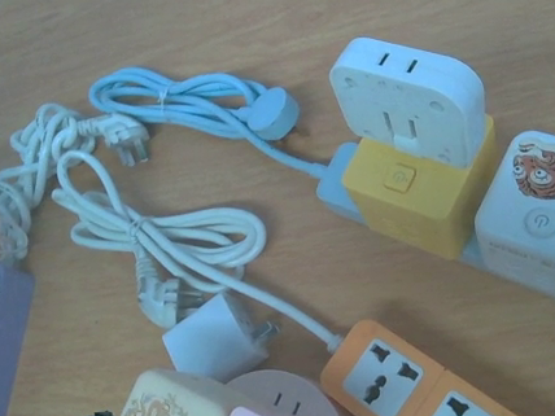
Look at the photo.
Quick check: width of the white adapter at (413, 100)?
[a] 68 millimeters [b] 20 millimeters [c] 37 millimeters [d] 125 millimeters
a
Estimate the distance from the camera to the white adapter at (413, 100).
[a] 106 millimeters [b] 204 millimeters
b
